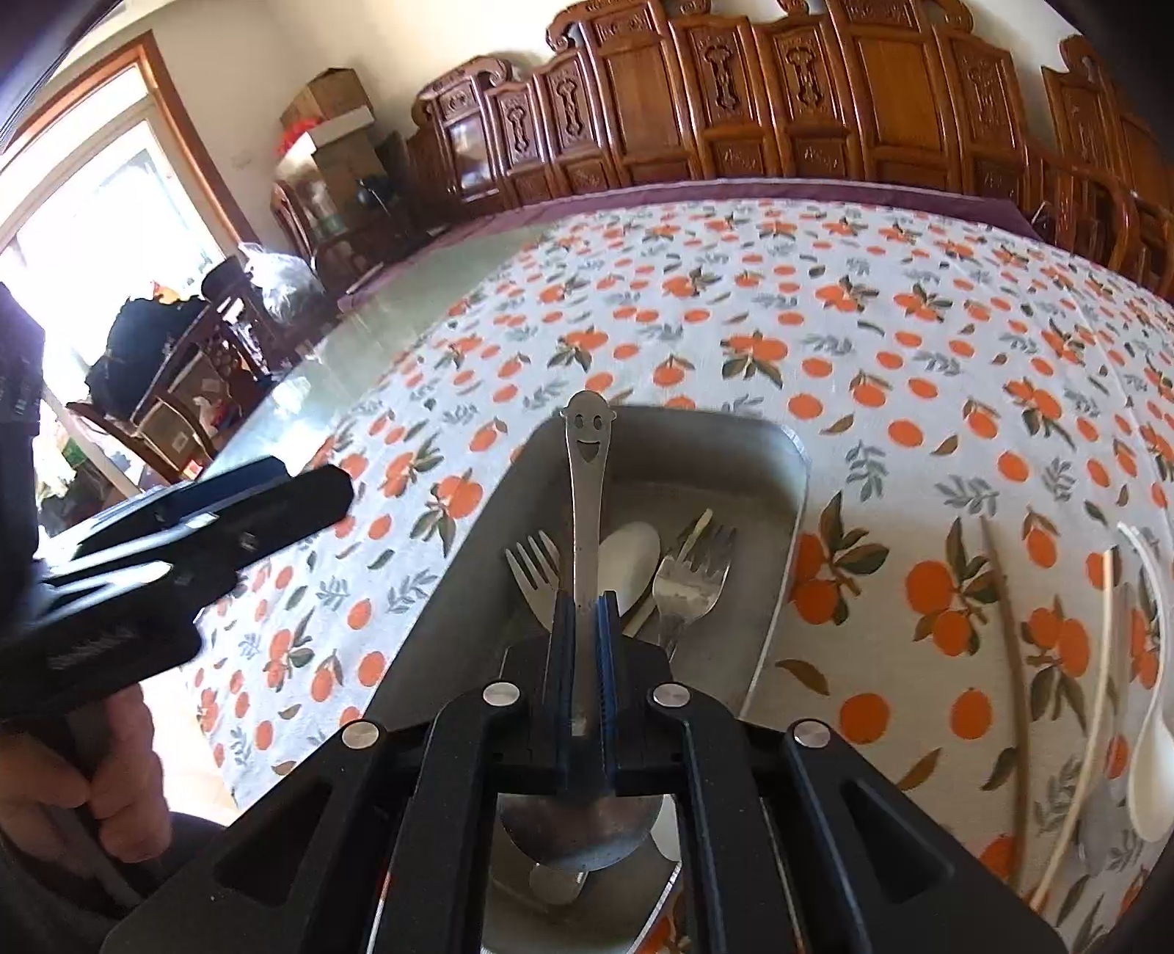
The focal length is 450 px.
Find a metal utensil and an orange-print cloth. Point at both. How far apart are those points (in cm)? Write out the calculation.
Metal utensil: at (687, 588), depth ≈ 16.6 cm
Orange-print cloth: at (952, 372), depth ≈ 20.9 cm
Gap in the image plane ≈ 22.6 cm
Depth gap = 20.9 - 16.6 = 4.3 cm
Straight-line distance = sqrt(gap in the image plane^2 + depth gap^2) = sqrt(22.6^2 + 4.3^2) = 23.0 cm
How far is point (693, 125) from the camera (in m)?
0.883
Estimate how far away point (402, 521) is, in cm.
28.5
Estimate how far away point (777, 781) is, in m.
0.062
